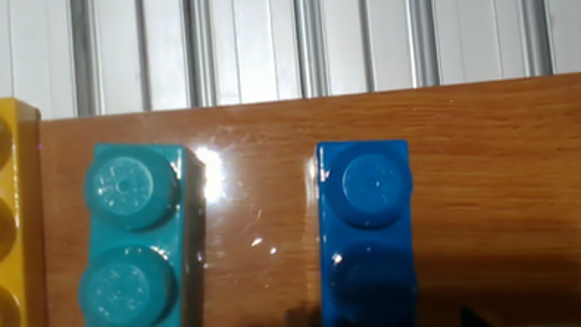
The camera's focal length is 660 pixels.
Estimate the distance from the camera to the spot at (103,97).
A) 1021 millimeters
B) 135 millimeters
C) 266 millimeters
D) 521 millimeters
C
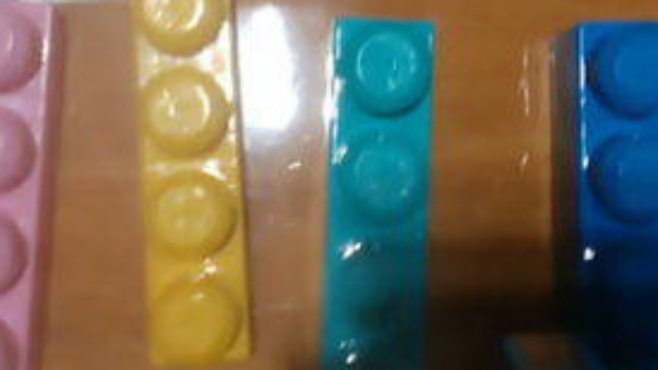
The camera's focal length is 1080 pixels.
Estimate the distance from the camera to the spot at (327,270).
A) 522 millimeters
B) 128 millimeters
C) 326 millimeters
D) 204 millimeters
C
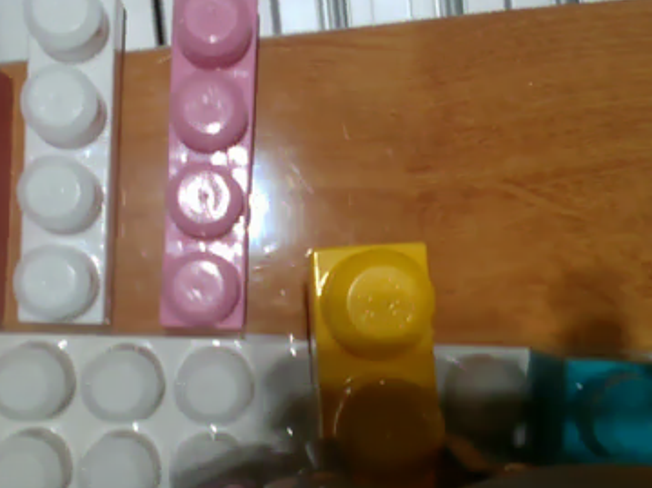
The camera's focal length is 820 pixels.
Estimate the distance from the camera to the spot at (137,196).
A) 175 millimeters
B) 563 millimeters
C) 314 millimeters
C
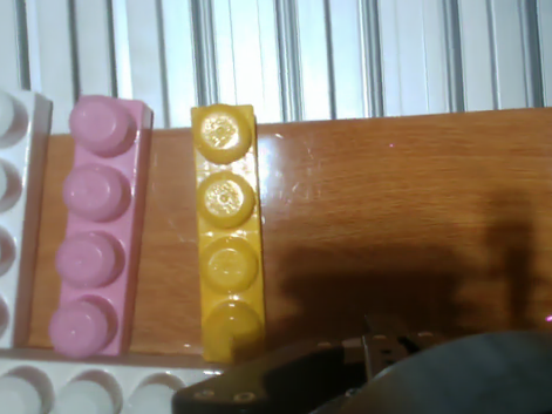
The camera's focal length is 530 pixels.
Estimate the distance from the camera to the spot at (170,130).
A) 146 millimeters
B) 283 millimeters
B
